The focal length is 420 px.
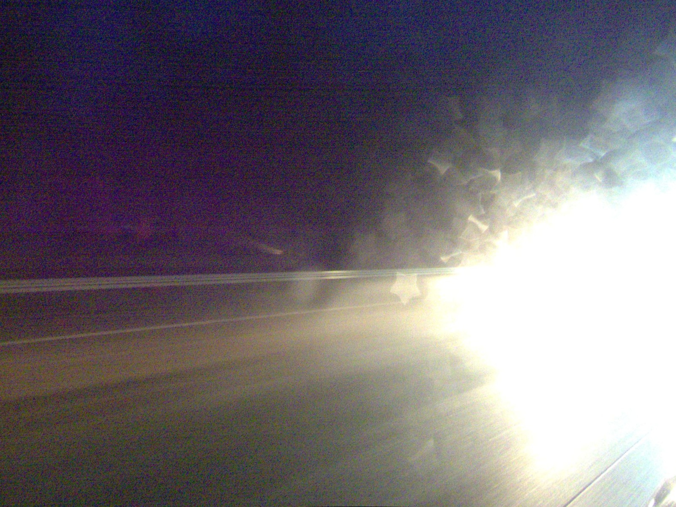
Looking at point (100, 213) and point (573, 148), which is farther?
point (573, 148)

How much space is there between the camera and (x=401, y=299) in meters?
13.0

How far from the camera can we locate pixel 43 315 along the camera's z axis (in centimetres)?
1029

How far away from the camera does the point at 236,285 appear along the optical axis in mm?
16632

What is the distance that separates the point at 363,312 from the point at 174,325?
4.32 m

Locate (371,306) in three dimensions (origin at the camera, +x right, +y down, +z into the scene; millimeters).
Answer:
(915, 1403, 11372)

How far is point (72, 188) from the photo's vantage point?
18924 millimetres

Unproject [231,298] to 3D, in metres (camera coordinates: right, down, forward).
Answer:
(-3.28, 1.35, 13.15)

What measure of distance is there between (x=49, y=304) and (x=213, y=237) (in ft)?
43.8

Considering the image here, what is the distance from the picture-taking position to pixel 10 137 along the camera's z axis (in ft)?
72.9

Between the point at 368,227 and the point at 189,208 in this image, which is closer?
the point at 189,208

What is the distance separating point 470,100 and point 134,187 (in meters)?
29.5

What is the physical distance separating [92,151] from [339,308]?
21.0 meters

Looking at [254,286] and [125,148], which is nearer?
[254,286]

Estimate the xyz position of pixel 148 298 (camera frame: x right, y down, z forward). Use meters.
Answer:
(-5.68, 1.31, 12.95)

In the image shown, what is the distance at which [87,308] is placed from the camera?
10922 millimetres

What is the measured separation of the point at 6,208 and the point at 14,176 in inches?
65.0

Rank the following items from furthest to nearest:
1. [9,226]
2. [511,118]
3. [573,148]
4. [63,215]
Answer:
[573,148], [9,226], [63,215], [511,118]

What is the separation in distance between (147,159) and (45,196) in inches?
386

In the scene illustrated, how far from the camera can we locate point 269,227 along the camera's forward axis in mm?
23088

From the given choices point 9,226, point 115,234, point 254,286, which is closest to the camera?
point 254,286

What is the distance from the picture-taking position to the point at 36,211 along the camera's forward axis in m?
18.7

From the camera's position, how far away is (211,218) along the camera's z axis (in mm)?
26667
